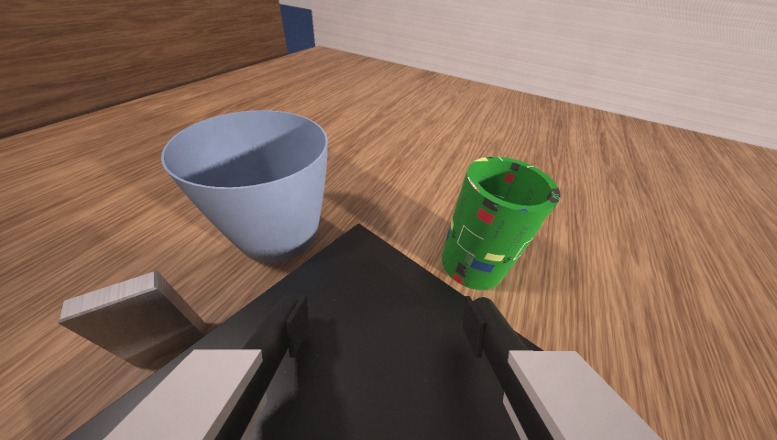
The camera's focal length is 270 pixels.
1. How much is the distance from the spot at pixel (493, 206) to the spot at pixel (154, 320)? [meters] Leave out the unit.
0.168
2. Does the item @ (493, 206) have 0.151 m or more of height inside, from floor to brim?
No
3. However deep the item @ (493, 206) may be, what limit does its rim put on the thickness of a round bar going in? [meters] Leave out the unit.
0.041
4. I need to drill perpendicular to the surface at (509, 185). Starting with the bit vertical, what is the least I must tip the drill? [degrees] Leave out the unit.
89
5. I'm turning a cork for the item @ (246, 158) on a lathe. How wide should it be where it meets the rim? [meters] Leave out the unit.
0.083
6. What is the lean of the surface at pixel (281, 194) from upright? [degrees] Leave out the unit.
6
